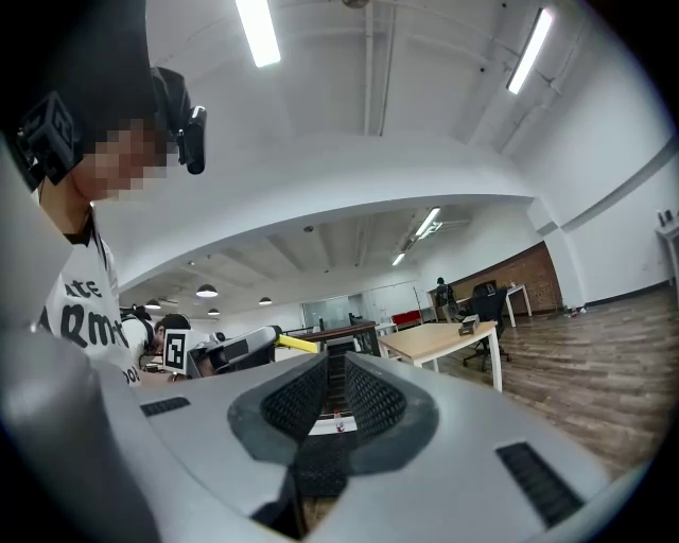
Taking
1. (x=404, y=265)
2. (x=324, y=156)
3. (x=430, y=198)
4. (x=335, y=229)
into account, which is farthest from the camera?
(x=404, y=265)

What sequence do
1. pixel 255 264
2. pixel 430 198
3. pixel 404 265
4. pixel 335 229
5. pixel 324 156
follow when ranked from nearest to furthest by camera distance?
pixel 430 198, pixel 324 156, pixel 335 229, pixel 255 264, pixel 404 265

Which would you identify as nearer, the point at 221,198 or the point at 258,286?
the point at 221,198

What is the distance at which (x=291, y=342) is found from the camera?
0.683ft

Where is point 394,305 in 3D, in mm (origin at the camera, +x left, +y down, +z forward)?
(-2090, 1173, 5924)

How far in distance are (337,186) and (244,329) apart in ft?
20.04

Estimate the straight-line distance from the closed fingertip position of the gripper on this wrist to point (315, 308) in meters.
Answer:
6.09

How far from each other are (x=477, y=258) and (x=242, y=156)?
19.071ft

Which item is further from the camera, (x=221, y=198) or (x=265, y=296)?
(x=265, y=296)

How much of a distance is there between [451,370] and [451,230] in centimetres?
433.6

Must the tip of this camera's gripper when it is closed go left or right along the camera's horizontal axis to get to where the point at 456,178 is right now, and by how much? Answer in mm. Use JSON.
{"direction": "right", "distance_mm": 1529}

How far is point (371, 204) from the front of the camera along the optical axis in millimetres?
1582

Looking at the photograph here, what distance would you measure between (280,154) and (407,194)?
178.4cm

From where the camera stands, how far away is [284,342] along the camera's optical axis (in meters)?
0.21

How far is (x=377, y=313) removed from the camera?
587.9 centimetres

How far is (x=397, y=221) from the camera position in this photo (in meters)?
4.42

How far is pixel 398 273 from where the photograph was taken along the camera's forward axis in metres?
6.26

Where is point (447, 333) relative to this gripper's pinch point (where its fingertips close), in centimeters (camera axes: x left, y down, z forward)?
(-95.8, 46.1, 111.6)

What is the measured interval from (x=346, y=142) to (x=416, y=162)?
3.251 ft

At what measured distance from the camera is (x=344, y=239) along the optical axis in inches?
199.29

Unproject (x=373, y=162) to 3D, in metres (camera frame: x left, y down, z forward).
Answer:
(-0.428, -1.402, 1.738)

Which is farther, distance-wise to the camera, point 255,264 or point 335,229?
point 255,264

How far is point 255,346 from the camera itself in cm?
19.4

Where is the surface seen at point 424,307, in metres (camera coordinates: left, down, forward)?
(-3.328, 1.235, 5.787)

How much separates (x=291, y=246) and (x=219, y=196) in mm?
3188

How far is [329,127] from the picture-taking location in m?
1.82

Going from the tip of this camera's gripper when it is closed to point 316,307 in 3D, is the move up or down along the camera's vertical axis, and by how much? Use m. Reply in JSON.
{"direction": "down", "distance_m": 1.154}
